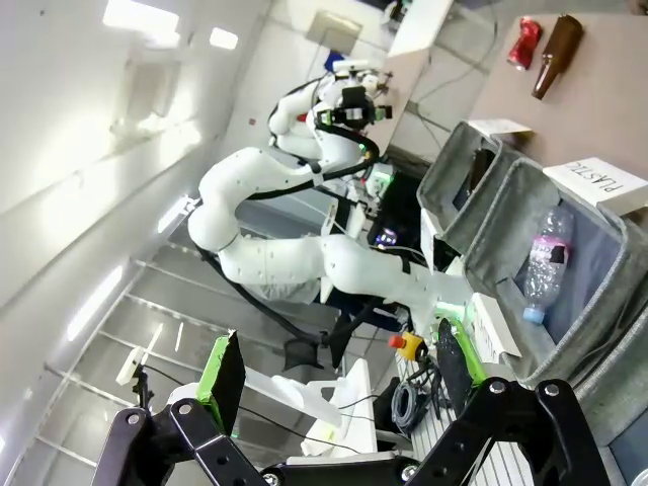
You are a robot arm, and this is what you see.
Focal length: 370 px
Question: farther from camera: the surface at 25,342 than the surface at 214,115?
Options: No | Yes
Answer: No

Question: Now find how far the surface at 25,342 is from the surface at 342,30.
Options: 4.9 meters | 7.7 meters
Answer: 4.9 meters

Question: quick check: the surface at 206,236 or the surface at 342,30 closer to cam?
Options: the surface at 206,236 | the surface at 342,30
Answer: the surface at 206,236

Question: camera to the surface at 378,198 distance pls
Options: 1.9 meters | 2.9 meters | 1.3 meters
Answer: 1.9 meters

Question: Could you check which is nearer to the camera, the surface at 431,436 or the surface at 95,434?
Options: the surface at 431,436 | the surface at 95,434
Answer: the surface at 431,436

